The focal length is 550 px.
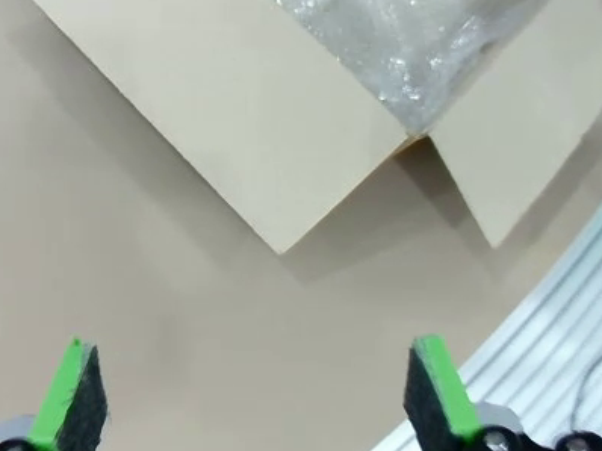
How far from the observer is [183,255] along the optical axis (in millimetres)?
437

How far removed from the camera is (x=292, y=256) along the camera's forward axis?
1.482 ft

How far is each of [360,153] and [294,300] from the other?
14.0 cm

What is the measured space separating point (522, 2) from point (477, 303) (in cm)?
28.8

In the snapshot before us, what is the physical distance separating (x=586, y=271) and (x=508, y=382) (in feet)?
0.58

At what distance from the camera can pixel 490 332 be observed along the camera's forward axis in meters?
0.48

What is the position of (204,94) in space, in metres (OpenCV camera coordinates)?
(-0.069, -0.095, 0.386)

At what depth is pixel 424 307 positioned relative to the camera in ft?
1.53

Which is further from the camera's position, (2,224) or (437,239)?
(437,239)

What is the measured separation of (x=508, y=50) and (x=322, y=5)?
0.17 m

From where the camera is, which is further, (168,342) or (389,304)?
(389,304)

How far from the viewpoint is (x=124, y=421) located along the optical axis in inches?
16.45

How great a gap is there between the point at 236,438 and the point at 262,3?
34.1 cm

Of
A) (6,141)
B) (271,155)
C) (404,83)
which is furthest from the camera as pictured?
(404,83)

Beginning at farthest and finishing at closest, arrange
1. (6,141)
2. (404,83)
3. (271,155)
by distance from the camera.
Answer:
(404,83)
(6,141)
(271,155)

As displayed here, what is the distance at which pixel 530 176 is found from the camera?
0.42 metres

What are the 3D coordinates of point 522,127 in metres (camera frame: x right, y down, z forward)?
(0.175, -0.074, 0.403)

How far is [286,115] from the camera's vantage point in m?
0.38

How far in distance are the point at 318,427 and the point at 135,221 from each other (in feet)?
0.76

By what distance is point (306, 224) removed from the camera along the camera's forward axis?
1.299 ft

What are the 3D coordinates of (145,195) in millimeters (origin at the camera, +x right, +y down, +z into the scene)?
(-126, -24, 435)

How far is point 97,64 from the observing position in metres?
0.39

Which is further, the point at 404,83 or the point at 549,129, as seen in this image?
the point at 404,83
